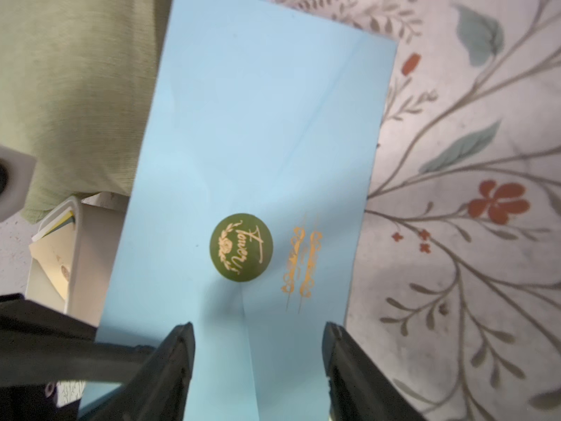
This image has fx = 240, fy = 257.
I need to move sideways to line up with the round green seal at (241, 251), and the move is 0.9 cm to the left.
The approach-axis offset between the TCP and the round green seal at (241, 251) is 2.9 cm.
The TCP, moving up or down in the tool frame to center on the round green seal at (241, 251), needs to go 2.0 cm up.
